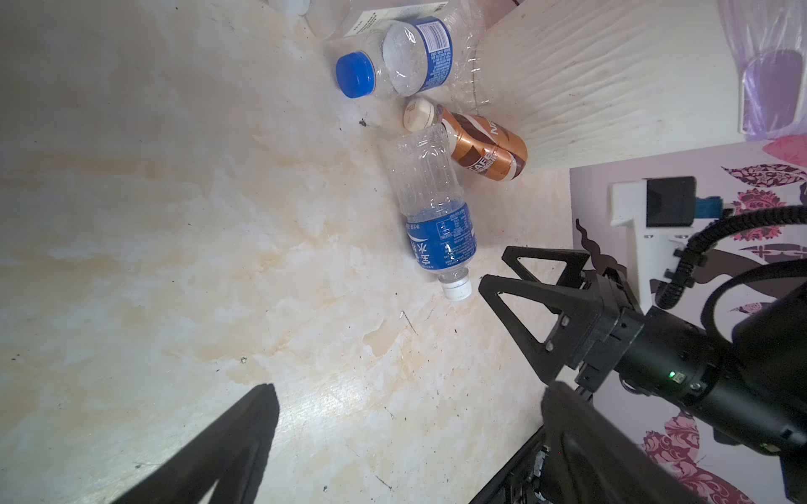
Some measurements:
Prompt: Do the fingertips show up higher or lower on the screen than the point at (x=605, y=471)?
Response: Higher.

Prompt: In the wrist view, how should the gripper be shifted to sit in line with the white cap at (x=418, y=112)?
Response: 1.4 centimetres right, then 6.8 centimetres up.

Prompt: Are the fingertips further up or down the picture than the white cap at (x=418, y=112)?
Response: Down.

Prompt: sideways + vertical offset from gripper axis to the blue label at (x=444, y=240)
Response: 3.6 centimetres right, then 3.0 centimetres down.

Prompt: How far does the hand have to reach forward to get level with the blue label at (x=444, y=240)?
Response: 17.3 centimetres.

